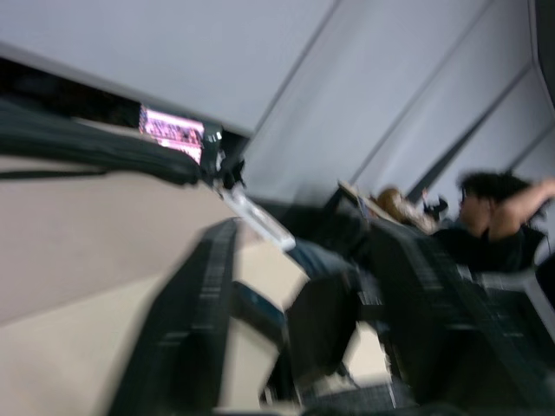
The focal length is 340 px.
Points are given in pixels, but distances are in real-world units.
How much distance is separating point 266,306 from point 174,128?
2.197ft

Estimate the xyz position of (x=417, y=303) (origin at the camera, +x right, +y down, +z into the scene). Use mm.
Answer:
(29, 20, 70)

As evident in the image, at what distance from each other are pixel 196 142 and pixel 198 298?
101.8 centimetres

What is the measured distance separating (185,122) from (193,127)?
4.4 cm

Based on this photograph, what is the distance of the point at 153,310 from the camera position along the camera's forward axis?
0.213 ft

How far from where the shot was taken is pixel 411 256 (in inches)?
3.01

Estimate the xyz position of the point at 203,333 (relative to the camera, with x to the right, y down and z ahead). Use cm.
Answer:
(-1.3, 2.2, 6.0)

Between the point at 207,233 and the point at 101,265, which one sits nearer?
the point at 207,233

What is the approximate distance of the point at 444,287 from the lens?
0.223 ft

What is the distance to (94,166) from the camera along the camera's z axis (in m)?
0.53

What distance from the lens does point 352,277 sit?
0.12 metres

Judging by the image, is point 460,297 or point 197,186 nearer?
point 460,297

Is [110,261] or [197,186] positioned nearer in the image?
[110,261]

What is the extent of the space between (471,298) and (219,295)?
4.8 cm

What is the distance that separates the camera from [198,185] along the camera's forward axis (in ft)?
2.38

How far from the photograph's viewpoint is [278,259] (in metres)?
0.64

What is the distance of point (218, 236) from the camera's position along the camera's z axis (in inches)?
3.36
